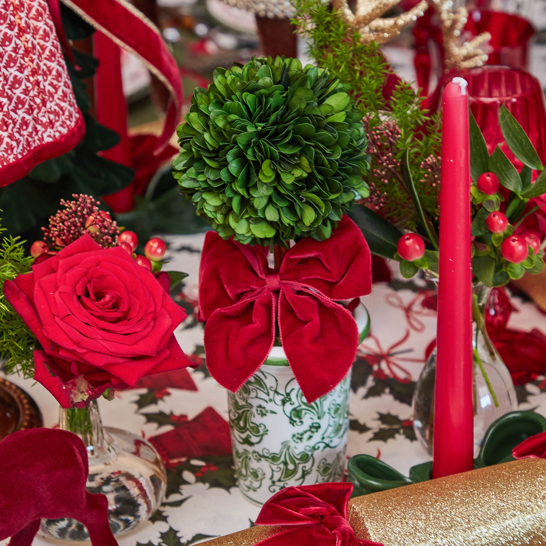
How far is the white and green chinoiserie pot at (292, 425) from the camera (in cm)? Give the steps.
Endpoints: (272, 347), (271, 496)
Actual size: about 9.4 cm
Size in the image = sqrt((272 - 271)^2 + (496 - 347)^2) = 149 px
Focal length: about 1480 px
Depth = focal length * actual size / size in the image = 1480 * 9.4 / 149 = 93.4 cm
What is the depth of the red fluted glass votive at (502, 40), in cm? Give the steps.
Endpoints: (464, 26), (530, 38)
Actual size: about 6.4 cm
Size in the image = sqrt((530 - 464)^2 + (38 - 26)^2) = 67 px
Depth = focal length * actual size / size in the image = 1480 * 6.4 / 67 = 141.4 cm
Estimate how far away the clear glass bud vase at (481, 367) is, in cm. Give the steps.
Endpoints: (480, 283), (430, 453)
Actual size: about 11.5 cm
Size in the image = sqrt((480 - 430)^2 + (453 - 283)^2) = 177 px
Depth = focal length * actual size / size in the image = 1480 * 11.5 / 177 = 96.2 cm
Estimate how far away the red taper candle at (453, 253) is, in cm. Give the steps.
Endpoints: (463, 79), (453, 474)
Actual size: about 22.4 cm
Size in the image = sqrt((463 - 453)^2 + (474 - 79)^2) = 395 px
Depth = focal length * actual size / size in the image = 1480 * 22.4 / 395 = 83.9 cm
